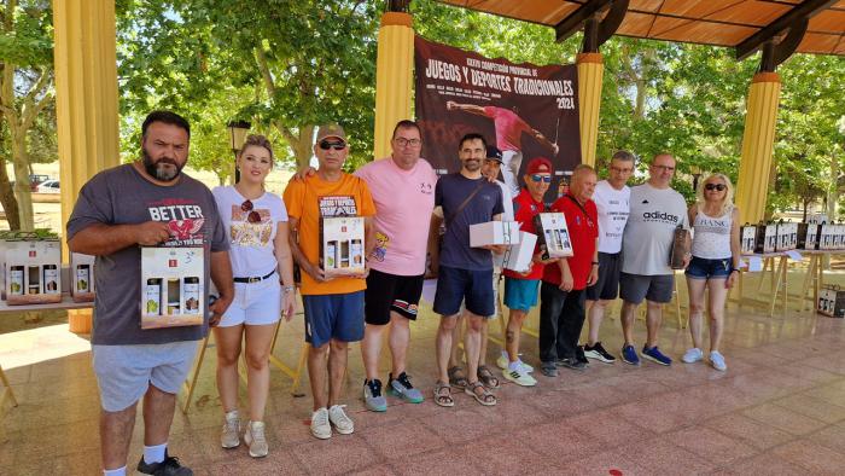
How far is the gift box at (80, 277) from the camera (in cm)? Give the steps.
Opposite edges: (82, 253), (81, 302)
True size ≈ 29.3 cm
Size in the image = √((82 - 81)² + (302 - 253)²) = 49 px
Focal length ≈ 530 px
Distance = focal length × true size / size in the image = 530 × 29.3 / 49 = 316.9 cm
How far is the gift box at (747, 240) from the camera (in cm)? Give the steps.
Opposite edges: (748, 225), (748, 254)
True size ≈ 35.7 cm
Size in the image = 254 - 225 = 29 px
Distance = focal length × true size / size in the image = 530 × 35.7 / 29 = 652.4 cm
